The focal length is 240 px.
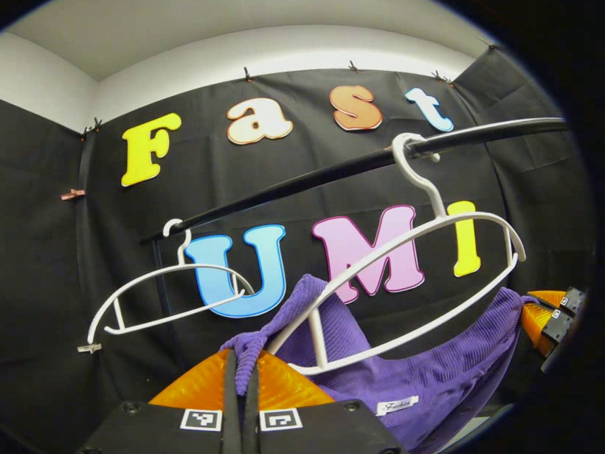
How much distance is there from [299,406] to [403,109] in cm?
106.4

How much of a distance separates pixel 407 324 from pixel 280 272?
468mm

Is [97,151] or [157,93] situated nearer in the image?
[97,151]

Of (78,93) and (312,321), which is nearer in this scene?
(312,321)

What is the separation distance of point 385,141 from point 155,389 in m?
1.368

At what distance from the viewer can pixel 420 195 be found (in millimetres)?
727

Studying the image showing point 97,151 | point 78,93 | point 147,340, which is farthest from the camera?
point 78,93

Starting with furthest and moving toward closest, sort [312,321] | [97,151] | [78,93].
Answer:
[78,93]
[97,151]
[312,321]

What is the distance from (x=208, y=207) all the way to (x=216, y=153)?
0.726 ft

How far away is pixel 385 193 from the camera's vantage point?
0.718 metres

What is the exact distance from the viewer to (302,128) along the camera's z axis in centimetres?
76.4

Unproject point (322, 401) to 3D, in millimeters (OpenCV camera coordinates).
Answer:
(15, 80, 72)

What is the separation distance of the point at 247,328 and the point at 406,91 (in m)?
1.250

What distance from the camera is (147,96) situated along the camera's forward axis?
1.039 meters

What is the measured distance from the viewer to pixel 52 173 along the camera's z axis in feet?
1.688

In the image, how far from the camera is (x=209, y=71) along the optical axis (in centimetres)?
104.7

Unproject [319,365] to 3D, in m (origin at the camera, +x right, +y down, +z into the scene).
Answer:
(0.020, 0.114, 0.149)

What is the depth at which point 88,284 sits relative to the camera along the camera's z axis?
1.917 feet

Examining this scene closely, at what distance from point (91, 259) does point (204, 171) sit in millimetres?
586

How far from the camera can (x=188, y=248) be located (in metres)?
0.663

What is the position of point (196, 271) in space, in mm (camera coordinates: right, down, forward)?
(-318, 154, 653)

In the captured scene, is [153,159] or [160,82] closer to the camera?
[153,159]

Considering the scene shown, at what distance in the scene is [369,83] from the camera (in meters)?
0.835
